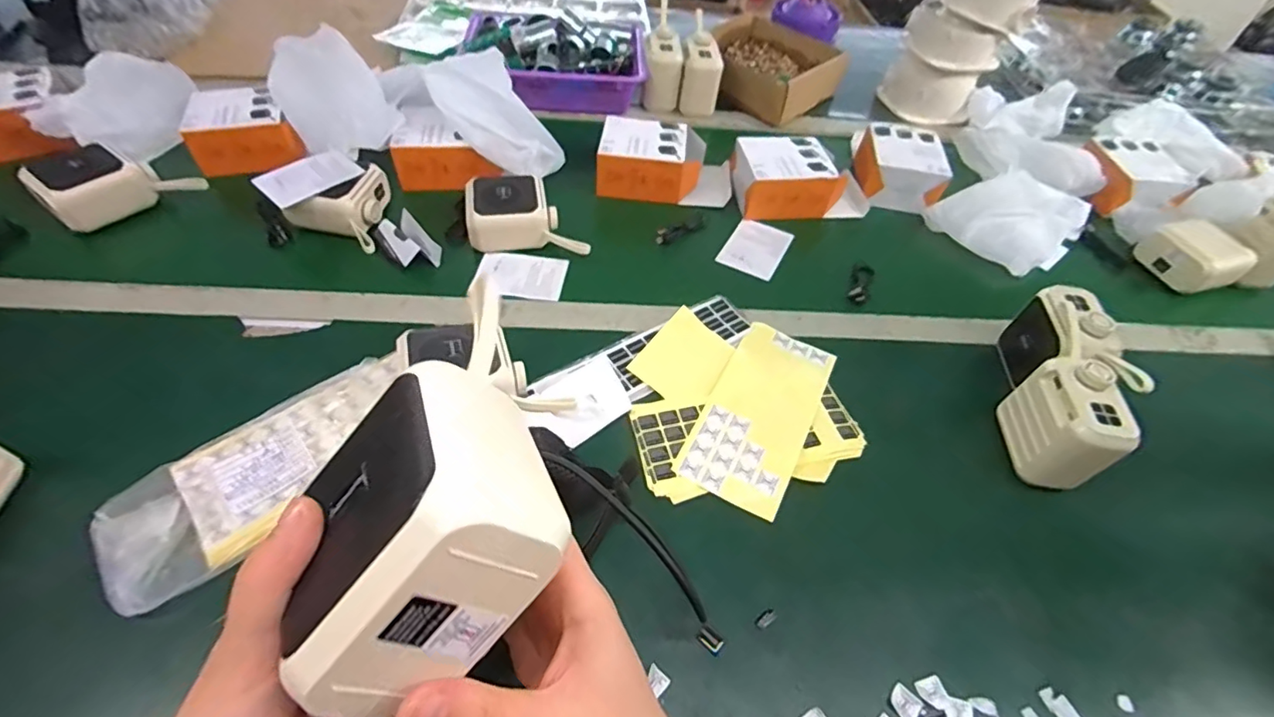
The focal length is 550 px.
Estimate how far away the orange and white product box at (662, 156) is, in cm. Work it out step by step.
Opposite edges: (596, 163), (729, 176)
Actual span ≈ 18.0 cm
Apparent span = √((729 - 596)² + (176 - 163)²) = 134 px
Depth = focal length × actual span / apparent span = 550 × 18.0 / 134 = 73.9 cm
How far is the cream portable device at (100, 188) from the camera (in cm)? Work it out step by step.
Opposite edges: (17, 172), (208, 187)
Actual span ≈ 22.4 cm
Apparent span = √((208 - 17)² + (187 - 172)²) = 192 px
Depth = focal length × actual span / apparent span = 550 × 22.4 / 192 = 64.2 cm
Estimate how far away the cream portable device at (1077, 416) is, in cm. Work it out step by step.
Opposite edges: (1006, 448), (1124, 397)
Actual span ≈ 11.4 cm
Apparent span = √((1124 - 1006)² + (448 - 397)²) = 129 px
Depth = focal length × actual span / apparent span = 550 × 11.4 / 129 = 48.6 cm
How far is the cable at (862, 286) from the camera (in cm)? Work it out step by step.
Opposite edges: (865, 263), (854, 305)
Actual span ≈ 5.1 cm
Apparent span = √((865 - 854)² + (305 - 263)²) = 43 px
Depth = focal length × actual span / apparent span = 550 × 5.1 / 43 = 65.2 cm
